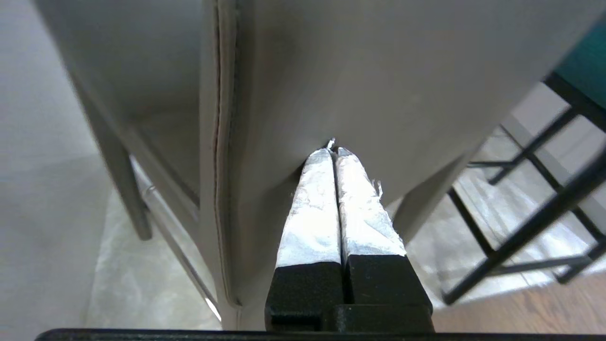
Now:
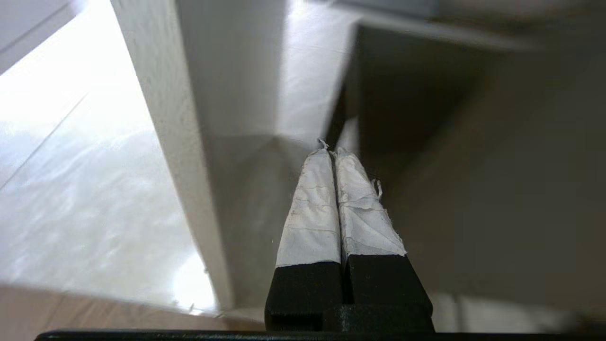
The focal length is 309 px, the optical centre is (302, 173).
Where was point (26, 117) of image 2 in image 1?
out of view
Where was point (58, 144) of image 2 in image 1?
out of view
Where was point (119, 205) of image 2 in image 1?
out of view
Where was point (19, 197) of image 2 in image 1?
out of view
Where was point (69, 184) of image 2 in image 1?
out of view
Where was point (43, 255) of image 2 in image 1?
out of view
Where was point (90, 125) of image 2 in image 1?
out of view
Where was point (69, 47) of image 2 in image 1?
out of view
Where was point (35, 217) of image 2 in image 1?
out of view
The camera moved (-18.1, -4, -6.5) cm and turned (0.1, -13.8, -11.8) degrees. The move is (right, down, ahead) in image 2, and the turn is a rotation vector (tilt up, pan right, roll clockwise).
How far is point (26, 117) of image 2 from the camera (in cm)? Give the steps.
In image 1: out of view, so can't triangulate
Depth by eye ≈ 99.8 cm
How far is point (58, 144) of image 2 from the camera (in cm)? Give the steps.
In image 1: out of view, so can't triangulate
Depth by eye ≈ 95.1 cm
